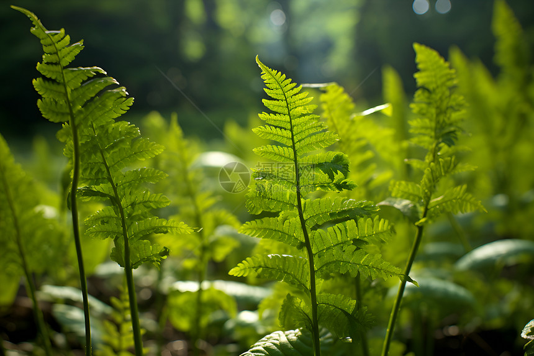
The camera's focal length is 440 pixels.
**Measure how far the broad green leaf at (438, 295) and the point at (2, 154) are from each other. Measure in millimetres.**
Somewhere around 597mm.

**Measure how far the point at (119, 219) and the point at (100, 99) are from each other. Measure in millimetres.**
Somewhere around 111mm.

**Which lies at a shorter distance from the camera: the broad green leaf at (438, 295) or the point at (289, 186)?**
It looks like the point at (289, 186) is nearer.

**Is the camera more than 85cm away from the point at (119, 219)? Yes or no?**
no

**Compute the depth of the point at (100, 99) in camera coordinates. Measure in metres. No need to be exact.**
The camera is 0.37m from the point at (100, 99).

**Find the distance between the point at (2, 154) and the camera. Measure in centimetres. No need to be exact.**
Close to 55cm.

